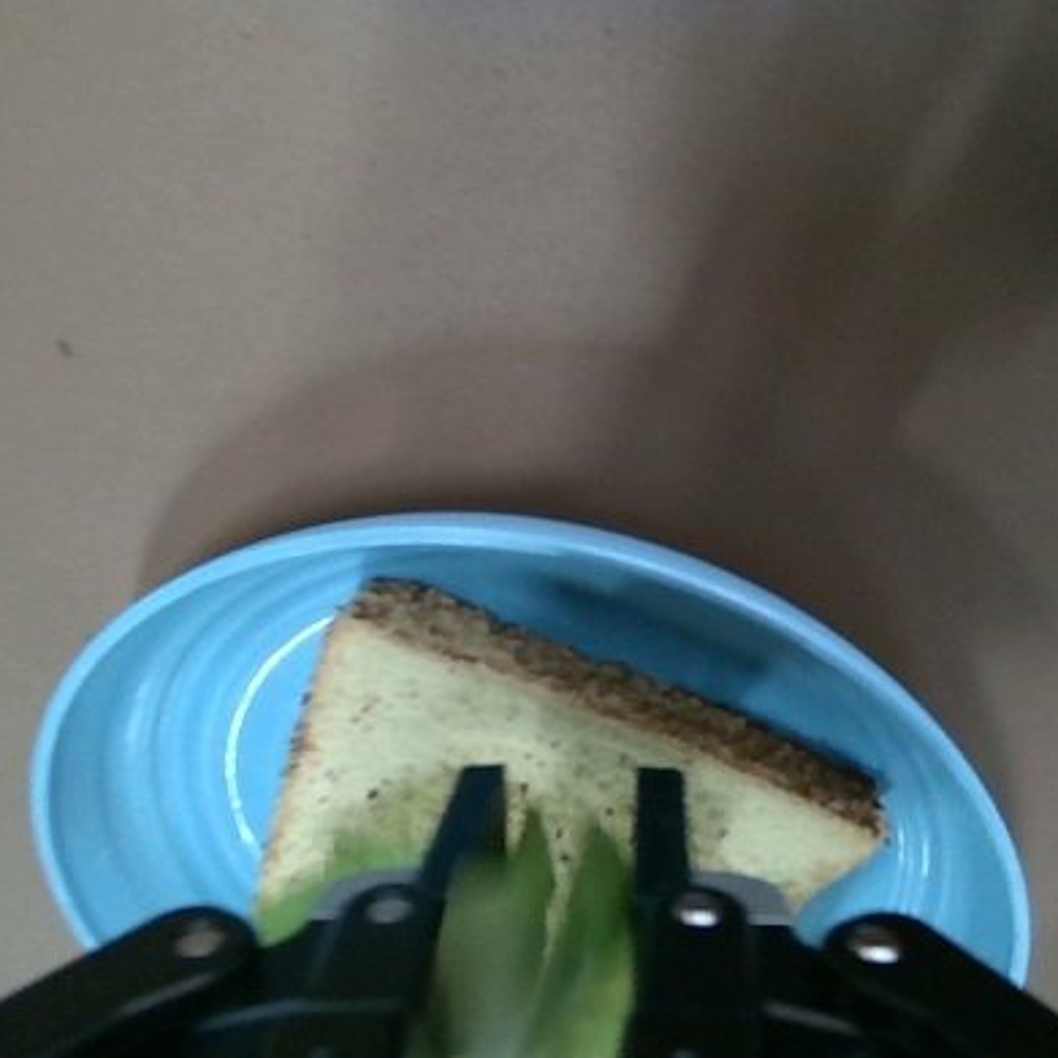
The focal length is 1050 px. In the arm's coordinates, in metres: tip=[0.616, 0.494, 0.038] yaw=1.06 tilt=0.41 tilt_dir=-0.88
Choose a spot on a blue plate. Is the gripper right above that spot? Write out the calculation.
Blue plate: at (169, 720)
Where the gripper would land: (600, 733)
Gap right in the image ≈ -0.094 m
Gap up in the image ≈ -0.021 m
Image right, in the arm's axes = (cos(yaw), sin(yaw)) = (cos(1.06), sin(1.06)) = (0.489, 0.872)
Image up, in the arm's axes = (-sin(yaw), cos(yaw)) = (-0.872, 0.489)
Move = gap right × image right + gap up × image up = -0.094 × (0.489, 0.872) + (-0.021) × (-0.872, 0.489) = (-0.028, -0.092) m
New position = tip + move = (0.616, 0.494) + (-0.028, -0.092) = (0.588, 0.402) m
Distance to move = √((-0.028)² + (-0.092)²) = 0.096 m
Lined up (within 0.02 m)? 0.096 ≥ 0.02, so no
